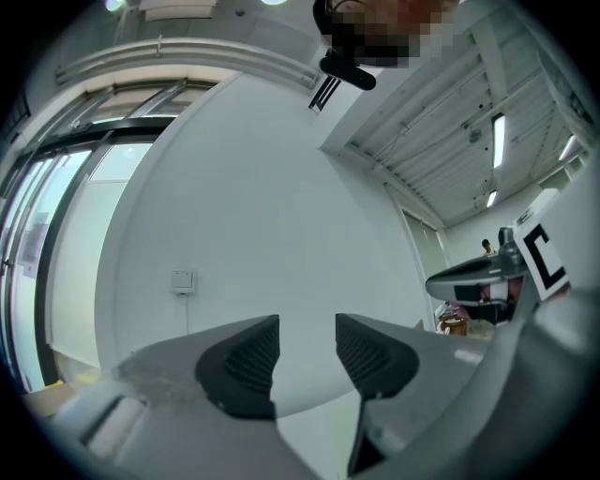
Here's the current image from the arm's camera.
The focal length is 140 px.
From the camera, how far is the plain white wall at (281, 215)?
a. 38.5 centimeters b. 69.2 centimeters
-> b
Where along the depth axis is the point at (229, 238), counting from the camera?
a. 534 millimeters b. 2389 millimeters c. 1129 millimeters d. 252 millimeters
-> a
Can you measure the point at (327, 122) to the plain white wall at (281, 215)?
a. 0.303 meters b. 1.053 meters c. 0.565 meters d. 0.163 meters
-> b
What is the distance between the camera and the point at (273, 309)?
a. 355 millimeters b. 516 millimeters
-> b
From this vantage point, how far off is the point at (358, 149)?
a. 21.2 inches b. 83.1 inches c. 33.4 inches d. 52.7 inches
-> d
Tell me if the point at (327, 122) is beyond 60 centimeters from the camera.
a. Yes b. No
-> a
